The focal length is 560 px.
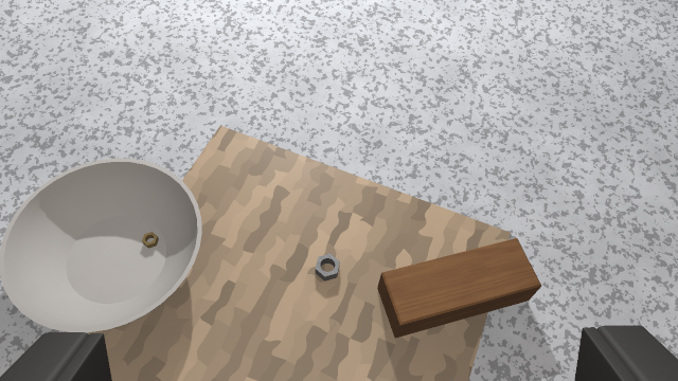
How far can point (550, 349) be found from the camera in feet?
1.250

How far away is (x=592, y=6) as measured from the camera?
576 mm

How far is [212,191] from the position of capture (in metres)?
0.436

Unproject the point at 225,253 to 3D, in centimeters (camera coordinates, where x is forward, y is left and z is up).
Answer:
(40.8, 8.3, -4.6)

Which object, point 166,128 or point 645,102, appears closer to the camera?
point 166,128

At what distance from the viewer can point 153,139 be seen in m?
0.462

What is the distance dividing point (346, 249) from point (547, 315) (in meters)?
0.149

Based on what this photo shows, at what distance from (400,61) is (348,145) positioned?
4.38 inches

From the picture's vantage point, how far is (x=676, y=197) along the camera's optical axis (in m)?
0.453

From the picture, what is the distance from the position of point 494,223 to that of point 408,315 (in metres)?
0.120

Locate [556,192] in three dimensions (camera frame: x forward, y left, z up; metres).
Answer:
(0.451, -0.176, -0.001)

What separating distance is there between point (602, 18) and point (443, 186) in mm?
278

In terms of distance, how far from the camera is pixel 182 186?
39.5 cm

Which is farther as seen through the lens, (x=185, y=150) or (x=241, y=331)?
(x=185, y=150)

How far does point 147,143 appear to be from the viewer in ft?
1.507

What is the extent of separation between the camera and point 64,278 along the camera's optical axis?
38.6cm

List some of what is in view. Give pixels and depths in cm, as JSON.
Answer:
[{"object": "bowl", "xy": [99, 246], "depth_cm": 40.2}, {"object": "block", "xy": [457, 287], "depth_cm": 37.0}, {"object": "nut", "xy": [327, 260], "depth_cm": 40.3}]

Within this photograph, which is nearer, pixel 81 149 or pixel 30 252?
pixel 30 252
